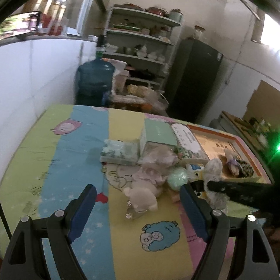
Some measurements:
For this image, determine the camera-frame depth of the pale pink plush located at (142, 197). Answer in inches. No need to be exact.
roughly 7 in
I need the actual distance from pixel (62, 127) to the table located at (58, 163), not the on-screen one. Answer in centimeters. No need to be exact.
roughly 13 cm
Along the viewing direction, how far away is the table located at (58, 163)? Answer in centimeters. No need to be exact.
roughly 24 cm
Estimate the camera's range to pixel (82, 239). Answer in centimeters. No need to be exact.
roughly 14 cm
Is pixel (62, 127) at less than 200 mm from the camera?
no
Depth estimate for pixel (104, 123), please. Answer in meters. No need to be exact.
roughly 0.38 m
